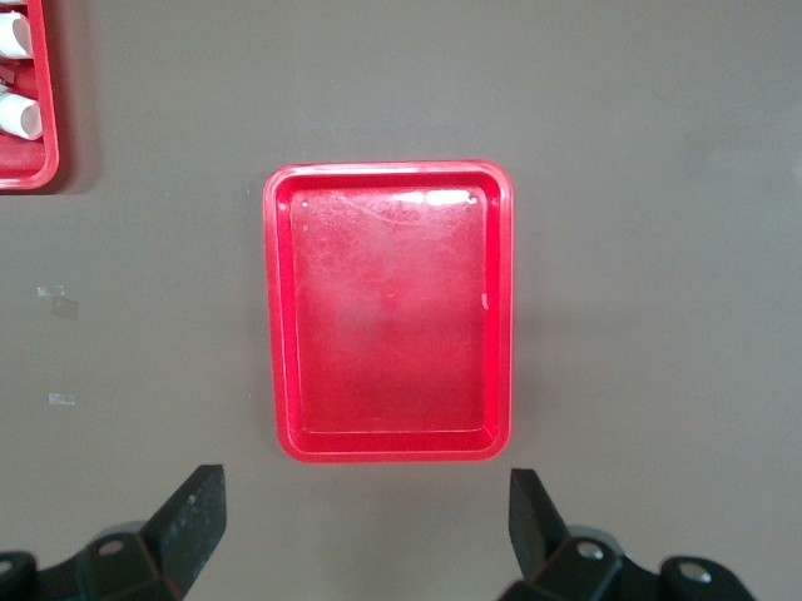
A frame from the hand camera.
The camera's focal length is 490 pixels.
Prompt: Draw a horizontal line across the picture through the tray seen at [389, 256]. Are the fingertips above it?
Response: No.

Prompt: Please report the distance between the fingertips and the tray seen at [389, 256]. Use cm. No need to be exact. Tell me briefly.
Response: My estimate: 40 cm.

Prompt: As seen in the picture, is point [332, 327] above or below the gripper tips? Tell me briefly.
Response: In the picture, point [332, 327] is above the gripper tips.

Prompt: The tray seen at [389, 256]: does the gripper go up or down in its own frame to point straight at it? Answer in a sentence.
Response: It's up in the gripper's frame.

